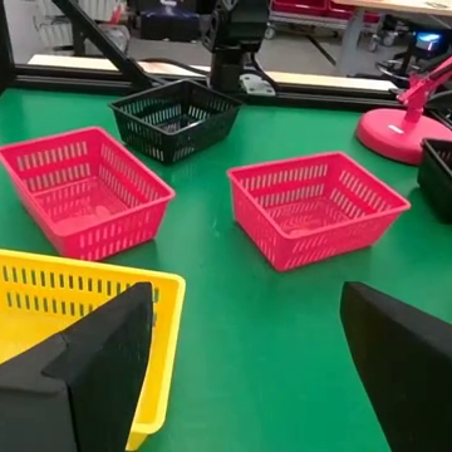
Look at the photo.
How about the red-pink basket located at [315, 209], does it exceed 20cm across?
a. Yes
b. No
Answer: b
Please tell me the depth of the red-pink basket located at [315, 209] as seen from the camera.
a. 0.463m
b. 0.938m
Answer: a
